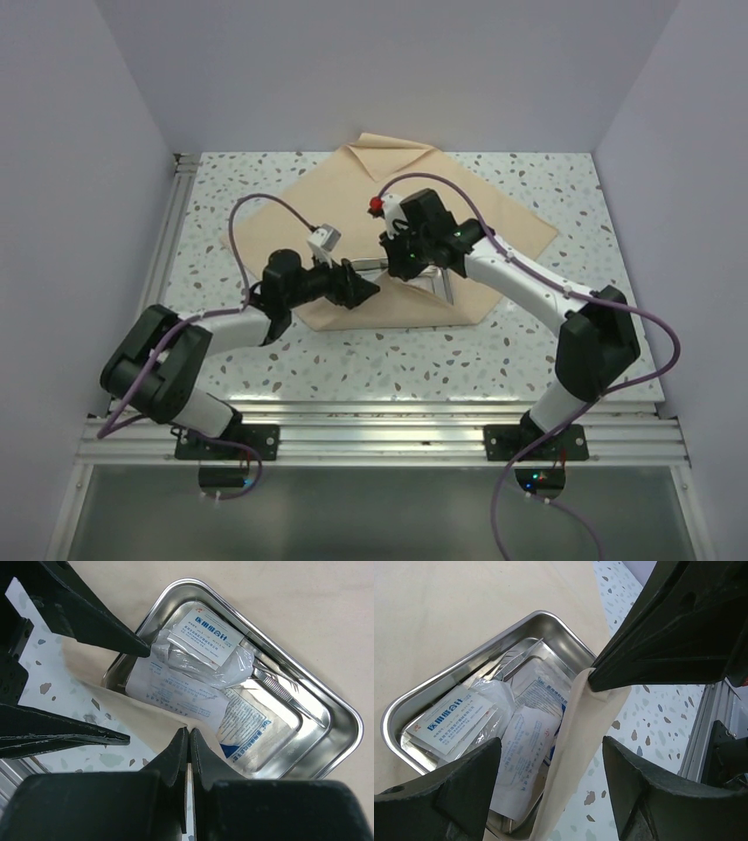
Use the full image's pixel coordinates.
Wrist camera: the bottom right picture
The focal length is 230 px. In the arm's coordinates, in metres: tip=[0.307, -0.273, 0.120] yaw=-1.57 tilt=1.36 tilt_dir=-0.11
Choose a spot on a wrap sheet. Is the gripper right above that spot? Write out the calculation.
Wrap sheet: at (575, 730)
Where the gripper would land: (511, 766)
Error right in the image ≈ 0.018 m
Error up in the image ≈ 0.011 m
Image right, in the arm's axes = (cos(yaw), sin(yaw)) = (cos(-1.57), sin(-1.57)) = (0.001, -1.000)
Image up, in the arm's axes = (-sin(yaw), cos(yaw)) = (1.000, 0.001)
Move = error right × image right + error up × image up = 0.018 × (0.001, -1.000) + 0.011 × (1.000, 0.001) = (0.011, -0.018) m
Target = tip + move = (0.307, -0.273) + (0.011, -0.018) = (0.318, -0.291) m
Distance to move = √(0.011² + (-0.018)²) = 0.021 m
Lined up (within 0.02 m)? 0.021 ≥ 0.02, so no
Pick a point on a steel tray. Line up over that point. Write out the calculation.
Steel tray: at (555, 622)
Where the gripper would land: (511, 766)
Error right in the image ≈ 0.034 m
Error up in the image ≈ 0.193 m
Image right, in the arm's axes = (cos(yaw), sin(yaw)) = (cos(-1.57), sin(-1.57)) = (0.001, -1.000)
Image up, in the arm's axes = (-sin(yaw), cos(yaw)) = (1.000, 0.001)
Move = error right × image right + error up × image up = 0.034 × (0.001, -1.000) + 0.193 × (1.000, 0.001) = (0.193, -0.034) m
Target = tip + move = (0.307, -0.273) + (0.193, -0.034) = (0.500, -0.307) m
Distance to move = √(0.193² + (-0.034)²) = 0.196 m
Lined up to begin with (within 0.02 m)? 0.196 ≥ 0.02, so no
